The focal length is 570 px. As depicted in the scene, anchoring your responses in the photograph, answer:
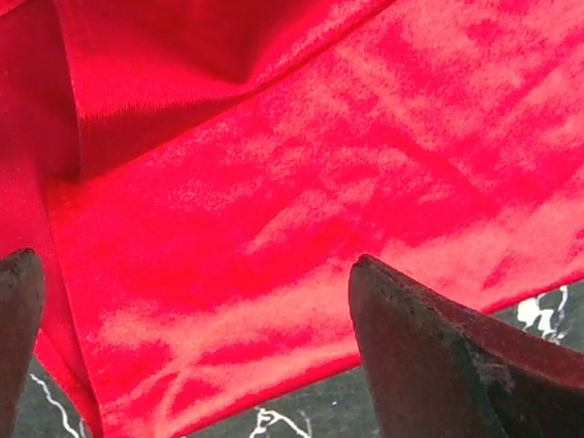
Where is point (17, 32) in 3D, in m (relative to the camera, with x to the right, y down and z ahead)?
(-0.083, -0.057, 0.162)

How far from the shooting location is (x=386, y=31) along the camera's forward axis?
20.9cm

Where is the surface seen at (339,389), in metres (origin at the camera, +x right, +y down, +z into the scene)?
(0.023, 0.087, 0.302)

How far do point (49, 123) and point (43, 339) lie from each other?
9.1 centimetres

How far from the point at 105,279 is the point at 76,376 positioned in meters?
0.050

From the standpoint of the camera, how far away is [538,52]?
239 mm

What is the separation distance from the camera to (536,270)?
0.295 meters

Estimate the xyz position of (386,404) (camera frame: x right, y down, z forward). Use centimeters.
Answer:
(1.9, 3.9, 12.6)

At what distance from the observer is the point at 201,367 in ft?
0.808

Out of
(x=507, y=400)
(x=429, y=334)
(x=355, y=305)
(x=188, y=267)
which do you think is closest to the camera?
(x=507, y=400)

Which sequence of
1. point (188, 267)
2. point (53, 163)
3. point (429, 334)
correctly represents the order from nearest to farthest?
point (429, 334) < point (53, 163) < point (188, 267)

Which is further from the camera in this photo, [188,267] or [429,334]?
[188,267]

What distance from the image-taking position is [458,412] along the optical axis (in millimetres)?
93

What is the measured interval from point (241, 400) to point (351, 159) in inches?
4.64

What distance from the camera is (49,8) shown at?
0.162 m

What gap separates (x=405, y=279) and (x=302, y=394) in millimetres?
187

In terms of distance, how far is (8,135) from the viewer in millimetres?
176

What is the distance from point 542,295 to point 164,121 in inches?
9.00

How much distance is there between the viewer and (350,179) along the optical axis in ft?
0.774

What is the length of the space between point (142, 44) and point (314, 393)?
197 millimetres

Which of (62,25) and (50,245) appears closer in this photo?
(62,25)

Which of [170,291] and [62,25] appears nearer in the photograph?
[62,25]

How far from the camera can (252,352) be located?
25.4cm
